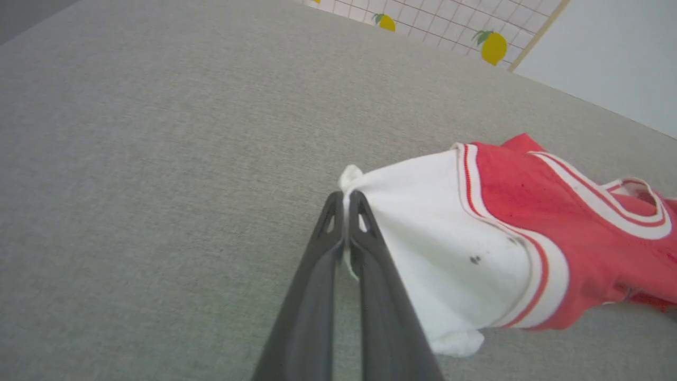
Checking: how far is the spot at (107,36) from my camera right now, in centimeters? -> 22.7 cm.
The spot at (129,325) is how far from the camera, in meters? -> 0.125 m.
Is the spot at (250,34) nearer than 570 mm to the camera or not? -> Yes.
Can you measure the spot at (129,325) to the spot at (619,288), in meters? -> 0.281 m.
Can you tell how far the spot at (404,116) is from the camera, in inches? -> 9.3 in.
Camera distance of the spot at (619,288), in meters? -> 0.150 m.
